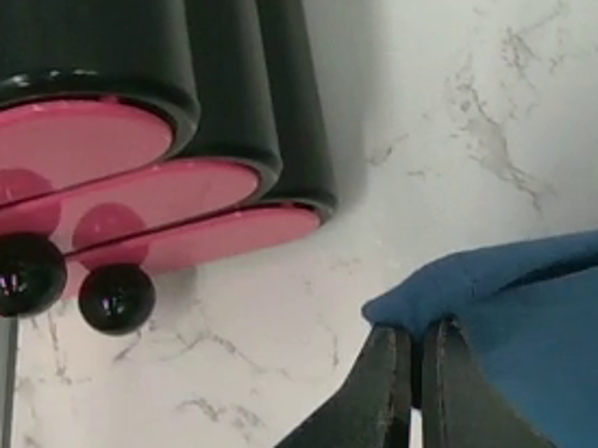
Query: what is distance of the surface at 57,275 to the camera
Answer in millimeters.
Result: 312 millimeters
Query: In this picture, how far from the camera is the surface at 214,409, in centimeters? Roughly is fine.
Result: 38 centimeters
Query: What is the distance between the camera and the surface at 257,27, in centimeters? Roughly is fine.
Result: 31 centimeters
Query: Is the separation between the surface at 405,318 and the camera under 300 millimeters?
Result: yes
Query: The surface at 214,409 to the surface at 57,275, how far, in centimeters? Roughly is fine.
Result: 10 centimeters
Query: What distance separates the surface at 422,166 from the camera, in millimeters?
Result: 364 millimeters
